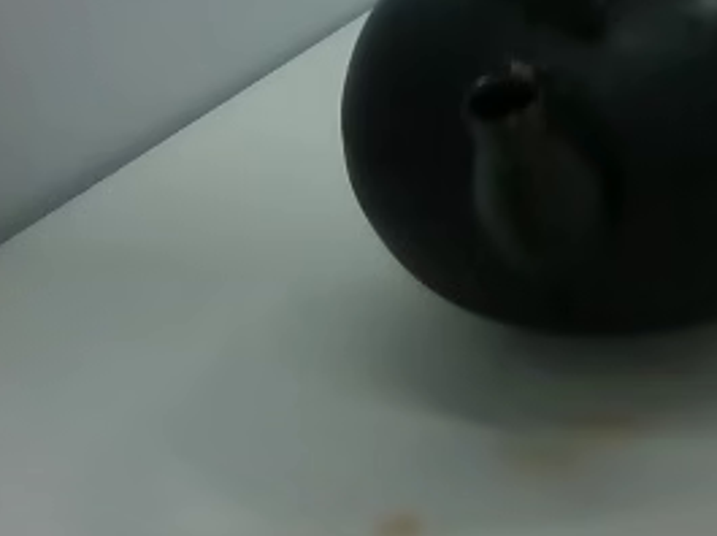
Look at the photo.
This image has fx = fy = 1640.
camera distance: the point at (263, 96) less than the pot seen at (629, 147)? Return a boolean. false
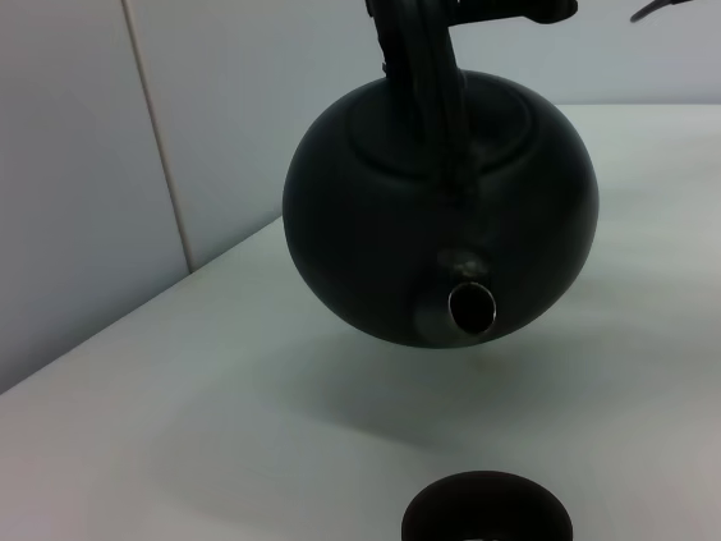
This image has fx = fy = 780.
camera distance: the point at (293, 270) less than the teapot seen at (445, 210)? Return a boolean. false
